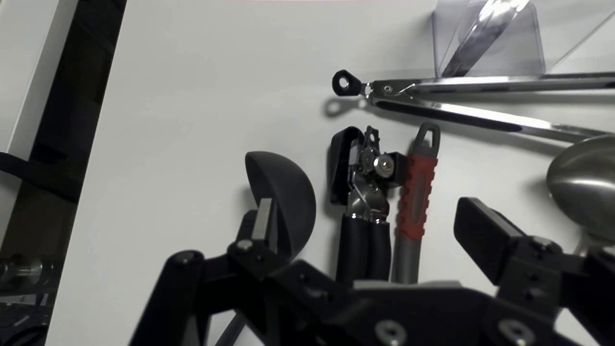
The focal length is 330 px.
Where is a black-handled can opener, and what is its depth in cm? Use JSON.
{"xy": [365, 202], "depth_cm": 26.2}
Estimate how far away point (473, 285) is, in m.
0.259
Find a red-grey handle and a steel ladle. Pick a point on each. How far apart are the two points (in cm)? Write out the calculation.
Red-grey handle: pixel (417, 192), depth ≈ 27.2 cm
Steel ladle: pixel (586, 184), depth ≈ 24.7 cm
Gap across the image ≈ 11.8 cm
Depth gap = 27.2 − 24.7 = 2.5 cm
Total distance = √(gap across the image² + depth gap²) = √(11.8² + 2.5²) = 12.1 cm
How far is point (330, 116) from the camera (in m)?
0.318
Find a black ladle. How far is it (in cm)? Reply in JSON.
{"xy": [293, 192], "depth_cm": 22.2}
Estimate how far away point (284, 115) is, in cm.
32.5
